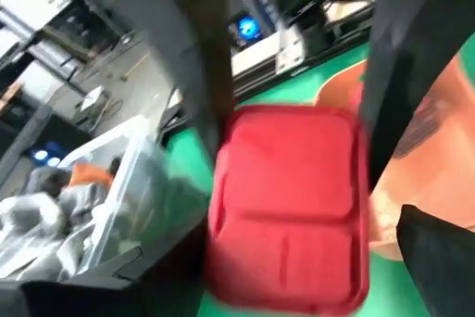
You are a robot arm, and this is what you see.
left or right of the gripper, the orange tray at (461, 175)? right
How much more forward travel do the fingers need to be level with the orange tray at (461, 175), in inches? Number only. 6.6
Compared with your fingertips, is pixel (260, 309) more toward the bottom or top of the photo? bottom
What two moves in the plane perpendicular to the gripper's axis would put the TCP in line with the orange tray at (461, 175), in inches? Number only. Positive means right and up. 6.5, -1.8
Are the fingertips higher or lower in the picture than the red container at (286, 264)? higher
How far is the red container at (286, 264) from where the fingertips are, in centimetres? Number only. 2.9
